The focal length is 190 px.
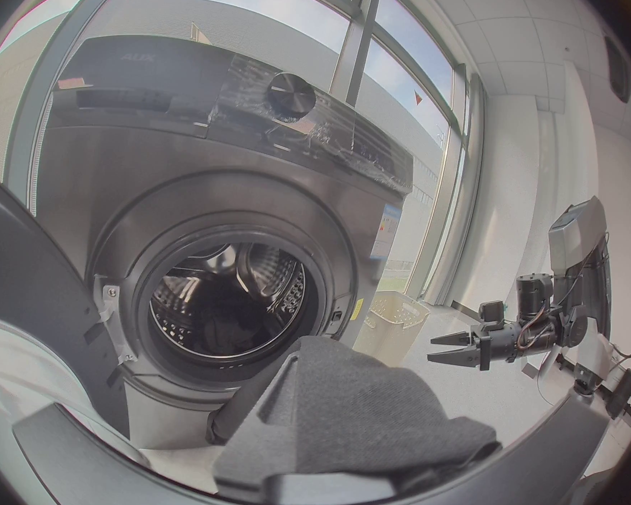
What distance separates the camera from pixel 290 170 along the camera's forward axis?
0.220 metres

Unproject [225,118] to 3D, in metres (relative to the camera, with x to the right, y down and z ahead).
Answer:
(-0.093, -0.141, 0.157)

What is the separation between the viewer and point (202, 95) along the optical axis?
133 mm

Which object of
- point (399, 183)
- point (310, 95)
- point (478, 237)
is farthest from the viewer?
point (478, 237)

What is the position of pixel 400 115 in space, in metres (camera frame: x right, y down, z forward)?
(0.632, -0.998, 1.111)

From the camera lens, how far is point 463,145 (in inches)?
61.37

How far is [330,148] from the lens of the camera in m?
0.230

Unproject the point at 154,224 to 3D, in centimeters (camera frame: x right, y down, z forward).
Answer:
(-17.6, -3.1, 16.2)

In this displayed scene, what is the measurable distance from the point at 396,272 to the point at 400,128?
1223 millimetres

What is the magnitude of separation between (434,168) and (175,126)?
6.716 ft

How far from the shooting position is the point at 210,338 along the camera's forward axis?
13.76 inches

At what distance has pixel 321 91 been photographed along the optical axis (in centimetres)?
20.9

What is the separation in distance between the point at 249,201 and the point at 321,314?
0.242 meters

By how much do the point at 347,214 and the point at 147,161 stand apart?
0.271 metres

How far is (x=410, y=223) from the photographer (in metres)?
1.560

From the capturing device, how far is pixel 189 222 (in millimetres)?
185

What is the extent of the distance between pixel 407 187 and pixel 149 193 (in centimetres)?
41.2

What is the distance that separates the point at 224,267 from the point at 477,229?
246.9 centimetres

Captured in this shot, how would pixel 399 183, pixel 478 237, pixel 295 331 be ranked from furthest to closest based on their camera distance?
pixel 478 237
pixel 295 331
pixel 399 183

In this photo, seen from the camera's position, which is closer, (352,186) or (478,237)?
(352,186)

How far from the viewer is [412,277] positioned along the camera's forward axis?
1894 mm

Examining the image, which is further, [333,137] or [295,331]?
[295,331]

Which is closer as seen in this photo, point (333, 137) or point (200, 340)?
point (333, 137)
